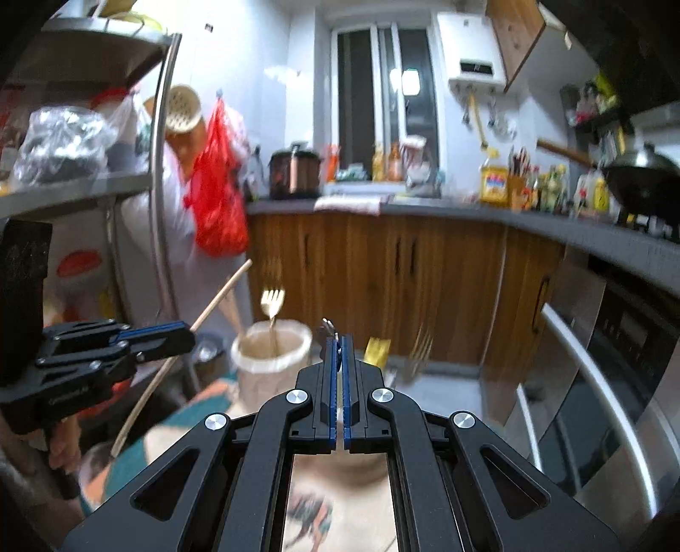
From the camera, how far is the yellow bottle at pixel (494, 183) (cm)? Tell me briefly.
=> 110.9 centimeters.
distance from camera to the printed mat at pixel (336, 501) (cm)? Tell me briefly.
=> The depth is 20.6 centimeters.
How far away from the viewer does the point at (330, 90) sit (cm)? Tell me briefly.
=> That's 153.1 centimeters.
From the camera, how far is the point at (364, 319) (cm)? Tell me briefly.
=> 117.0 centimeters or so.
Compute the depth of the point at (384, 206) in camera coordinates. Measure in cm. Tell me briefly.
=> It's 96.6 centimeters away.
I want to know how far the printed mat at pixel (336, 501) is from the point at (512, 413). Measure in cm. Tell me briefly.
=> They're about 60.4 centimeters apart.
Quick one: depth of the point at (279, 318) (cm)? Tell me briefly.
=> Roughly 134.1 centimeters from the viewpoint.
